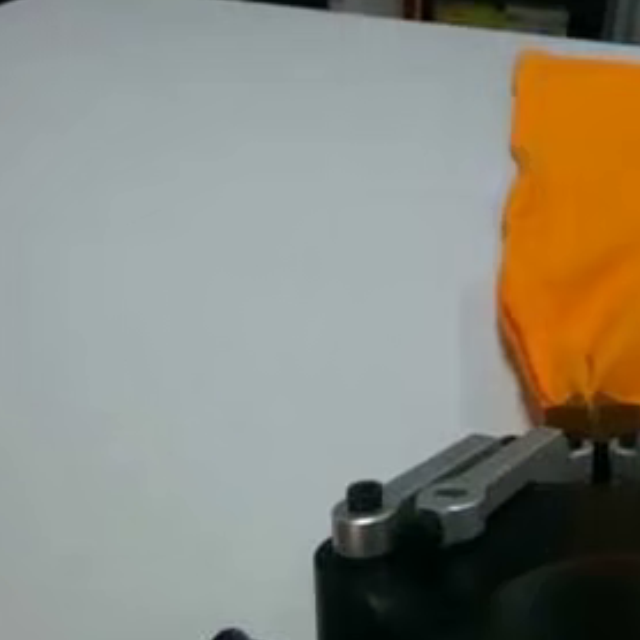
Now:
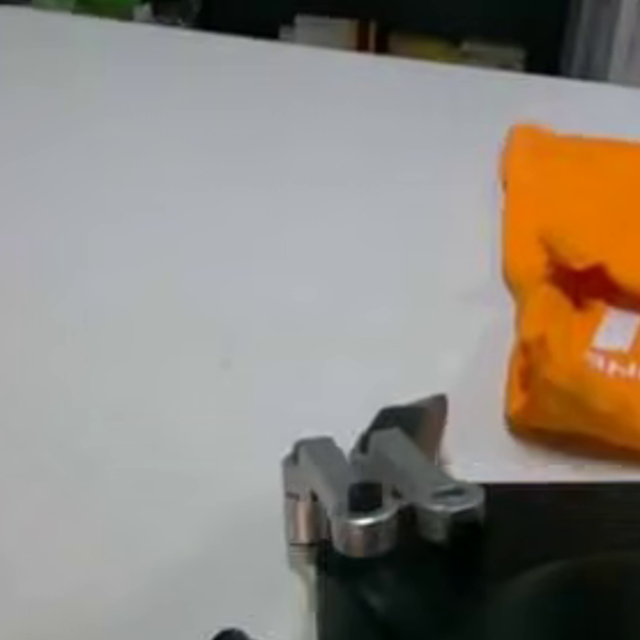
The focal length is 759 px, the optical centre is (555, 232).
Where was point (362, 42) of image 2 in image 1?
[408, 9]
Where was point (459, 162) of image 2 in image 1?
[499, 120]
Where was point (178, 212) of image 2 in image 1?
[250, 166]
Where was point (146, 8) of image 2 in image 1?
out of view
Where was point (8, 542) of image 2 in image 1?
[136, 420]
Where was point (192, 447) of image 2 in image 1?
[274, 355]
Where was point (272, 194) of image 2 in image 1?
[331, 150]
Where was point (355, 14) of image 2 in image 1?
out of view
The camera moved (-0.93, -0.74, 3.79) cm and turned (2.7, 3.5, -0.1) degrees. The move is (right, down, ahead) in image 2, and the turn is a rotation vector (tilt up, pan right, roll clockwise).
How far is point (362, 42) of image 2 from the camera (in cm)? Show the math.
Match in image 1: (408, 9)
Lens distortion: small
Without the rotation = (408, 9) rotated by (-2.7, -3.5, 0.1) degrees = (362, 44)
Shift in y = 44 − 42 = 2 px, too small to triangulate
Depth by eye ≈ 170.8 cm
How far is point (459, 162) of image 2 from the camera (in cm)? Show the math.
Match in image 1: (499, 120)
Lens distortion: small
Without the rotation = (499, 120) rotated by (-2.7, -3.5, 0.1) degrees = (453, 156)
Shift in x = 453 − 459 = -6 px, too small to triangulate
Depth by eye ≈ 45.3 cm
